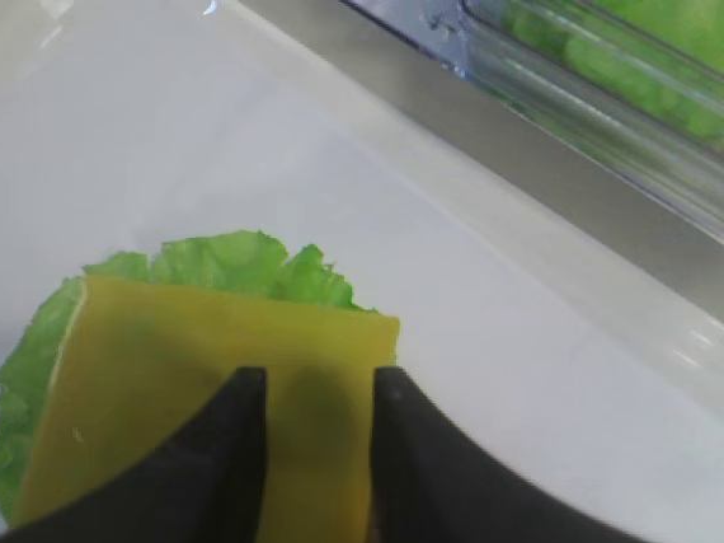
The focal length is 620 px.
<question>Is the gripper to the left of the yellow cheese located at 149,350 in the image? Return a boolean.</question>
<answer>false</answer>
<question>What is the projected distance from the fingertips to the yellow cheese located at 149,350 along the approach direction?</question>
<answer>I'd say 8 mm.</answer>
